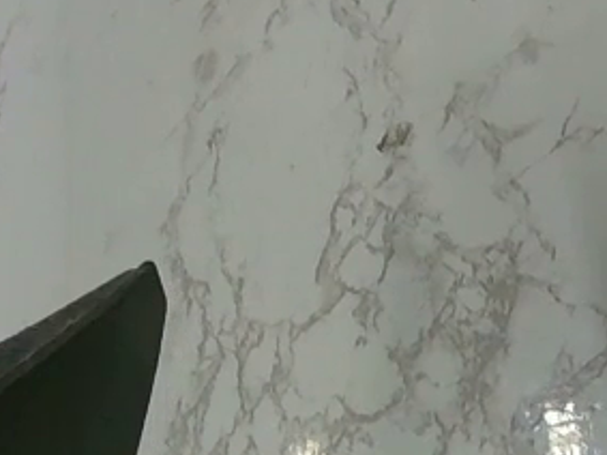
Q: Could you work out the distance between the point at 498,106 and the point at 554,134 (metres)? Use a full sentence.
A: Measured point to point, the point at 498,106 and the point at 554,134 are 0.020 m apart.
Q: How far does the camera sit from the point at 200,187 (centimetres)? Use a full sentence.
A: The distance from the camera to the point at 200,187 is 31.5 cm.
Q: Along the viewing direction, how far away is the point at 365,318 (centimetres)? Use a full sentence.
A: Relative to the camera, the point at 365,318 sits at a depth of 26.0 cm.
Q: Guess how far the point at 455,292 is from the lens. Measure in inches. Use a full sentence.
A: The point at 455,292 sits 9.5 in from the camera.
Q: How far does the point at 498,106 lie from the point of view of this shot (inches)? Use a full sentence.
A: Measured from the camera, the point at 498,106 is 9.5 in away.
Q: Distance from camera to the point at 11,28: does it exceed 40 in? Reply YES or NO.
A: NO
